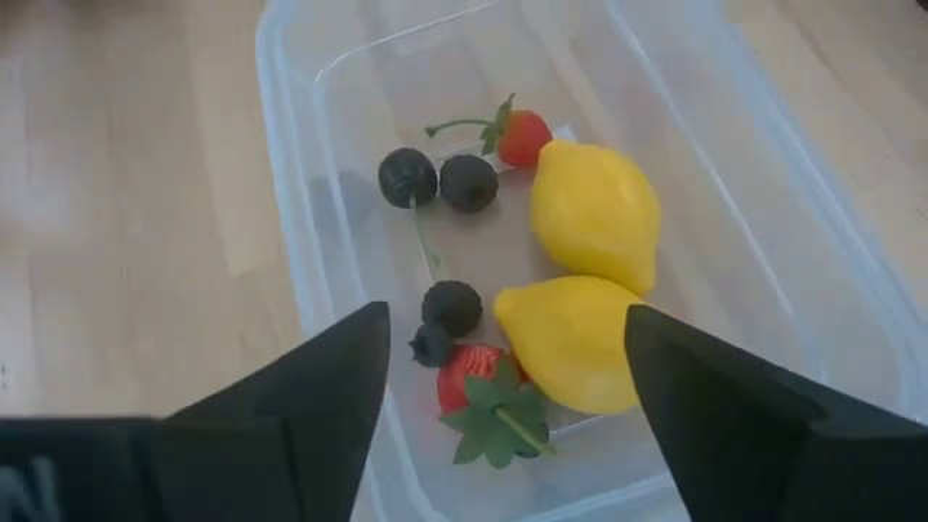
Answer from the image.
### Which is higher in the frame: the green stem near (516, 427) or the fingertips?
the fingertips

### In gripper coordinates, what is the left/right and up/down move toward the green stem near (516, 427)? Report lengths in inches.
0.3 in right, then 1.9 in down

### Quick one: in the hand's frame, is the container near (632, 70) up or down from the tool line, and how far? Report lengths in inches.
2.4 in up

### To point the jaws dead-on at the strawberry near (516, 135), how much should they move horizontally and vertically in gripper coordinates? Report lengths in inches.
0.5 in right, then 1.4 in up

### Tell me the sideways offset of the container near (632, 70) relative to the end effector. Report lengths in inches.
2.8 in right

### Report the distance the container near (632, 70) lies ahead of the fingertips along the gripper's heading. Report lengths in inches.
5.8 in

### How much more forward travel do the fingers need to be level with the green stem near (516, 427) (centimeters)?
2.6 cm

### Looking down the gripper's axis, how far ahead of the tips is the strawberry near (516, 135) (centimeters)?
10.5 cm

